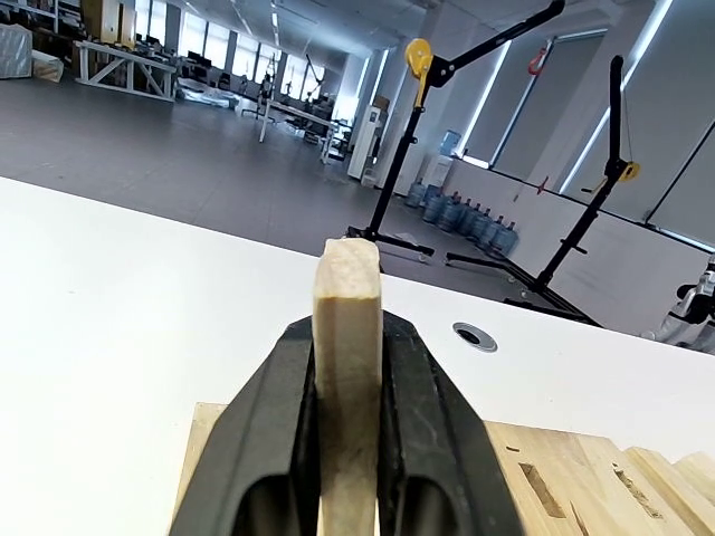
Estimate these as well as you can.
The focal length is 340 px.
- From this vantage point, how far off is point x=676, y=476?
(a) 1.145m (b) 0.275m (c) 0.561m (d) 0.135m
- (b) 0.275m
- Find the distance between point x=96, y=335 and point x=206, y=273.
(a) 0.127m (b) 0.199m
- (a) 0.127m
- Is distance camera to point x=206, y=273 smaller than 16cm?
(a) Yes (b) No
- (b) No
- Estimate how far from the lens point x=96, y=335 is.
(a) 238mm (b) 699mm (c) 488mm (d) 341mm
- (a) 238mm
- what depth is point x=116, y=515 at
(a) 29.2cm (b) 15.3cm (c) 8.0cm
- (b) 15.3cm
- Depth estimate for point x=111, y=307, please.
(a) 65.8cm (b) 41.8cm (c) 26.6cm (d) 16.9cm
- (c) 26.6cm
